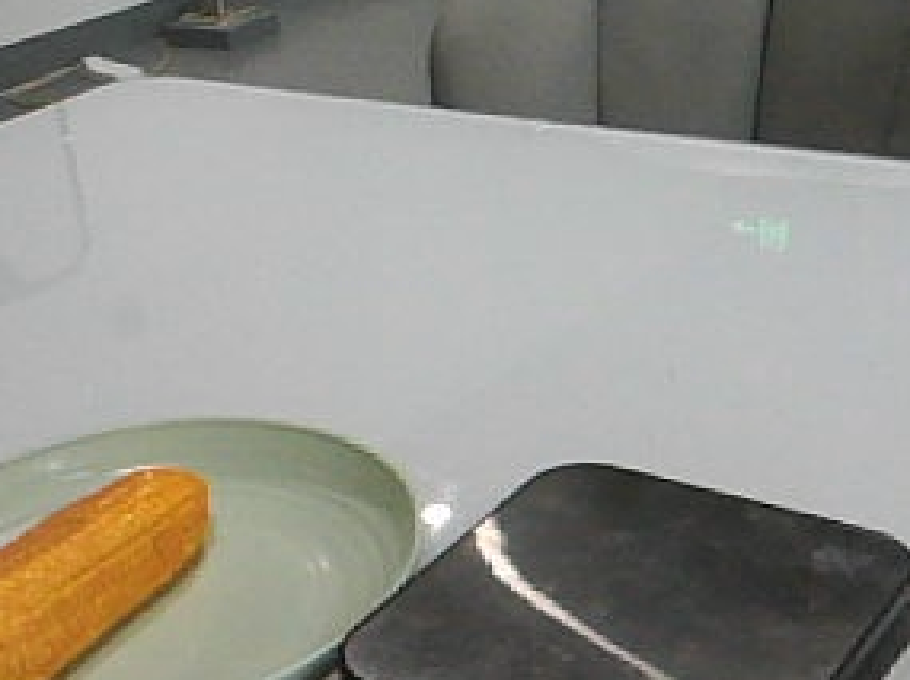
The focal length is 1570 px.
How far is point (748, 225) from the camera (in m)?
0.847
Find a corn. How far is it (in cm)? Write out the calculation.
Location: (20, 614)
Edges: (21, 537), (92, 643)
Apparent size = √((92 - 21)² + (643 - 537)²) = 128 px
Physical size ≈ 4.2 cm
Depth = focal length × physical size / apparent size = 1570 × 4.2 / 128 = 51.5 cm
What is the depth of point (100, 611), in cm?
52.0
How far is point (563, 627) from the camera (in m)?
0.461
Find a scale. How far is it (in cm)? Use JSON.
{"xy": [630, 633], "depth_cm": 45.7}
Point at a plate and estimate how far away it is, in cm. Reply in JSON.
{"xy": [311, 518], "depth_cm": 58.8}
